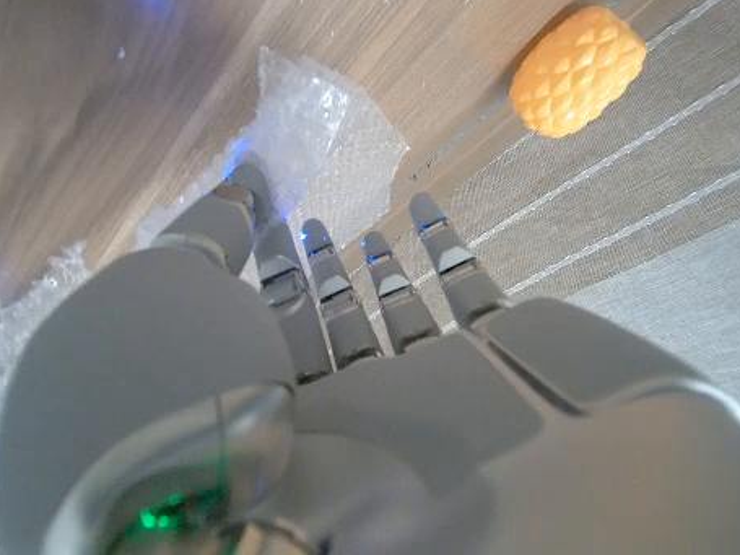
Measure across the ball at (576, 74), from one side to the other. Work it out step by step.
Real size ≈ 8.0 cm
Edge pixels: (542, 37), (606, 106)
Apparent size = sqrt((606 - 542)^2 + (106 - 37)^2) = 94 px
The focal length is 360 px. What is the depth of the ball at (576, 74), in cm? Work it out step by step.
Depth = focal length * real size / apparent size = 360 * 8.0 / 94 = 30.6 cm
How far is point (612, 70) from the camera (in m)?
0.30
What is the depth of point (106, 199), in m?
0.21
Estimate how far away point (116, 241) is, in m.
0.25
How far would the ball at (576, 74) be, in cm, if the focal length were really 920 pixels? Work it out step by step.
Depth = focal length * real size / apparent size = 920 * 8.0 / 94 = 78.3 cm
